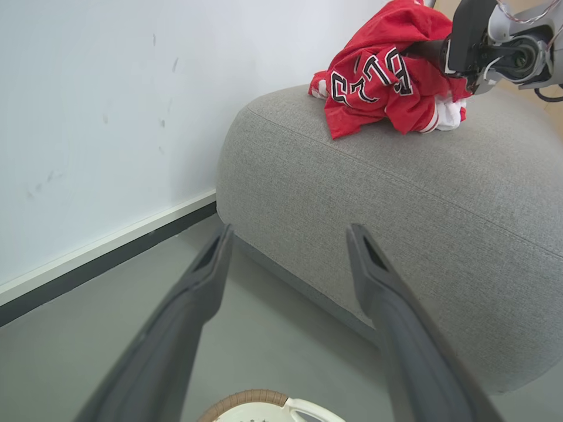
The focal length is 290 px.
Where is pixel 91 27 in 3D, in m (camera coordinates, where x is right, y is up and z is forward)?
(-0.233, 0.226, 0.348)

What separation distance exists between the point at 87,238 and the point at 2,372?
0.212 metres

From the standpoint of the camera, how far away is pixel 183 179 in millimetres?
577

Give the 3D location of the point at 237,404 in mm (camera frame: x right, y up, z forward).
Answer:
(-44, -196, 273)

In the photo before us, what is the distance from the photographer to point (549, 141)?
1.589 ft

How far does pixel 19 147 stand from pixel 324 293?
1.477 ft

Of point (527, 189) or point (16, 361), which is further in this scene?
point (16, 361)

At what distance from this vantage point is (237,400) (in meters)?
0.274

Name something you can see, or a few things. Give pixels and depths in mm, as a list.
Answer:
- clothing (381,88): 338 mm

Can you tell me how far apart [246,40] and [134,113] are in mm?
262

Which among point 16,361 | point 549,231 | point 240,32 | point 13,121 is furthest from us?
point 240,32

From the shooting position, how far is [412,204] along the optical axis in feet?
1.078

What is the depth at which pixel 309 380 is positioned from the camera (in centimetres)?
43.2

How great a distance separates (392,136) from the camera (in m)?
0.374

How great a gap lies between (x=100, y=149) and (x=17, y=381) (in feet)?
1.118

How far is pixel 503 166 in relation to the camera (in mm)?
348

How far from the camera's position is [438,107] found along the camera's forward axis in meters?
0.374

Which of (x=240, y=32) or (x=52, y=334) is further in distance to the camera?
(x=240, y=32)
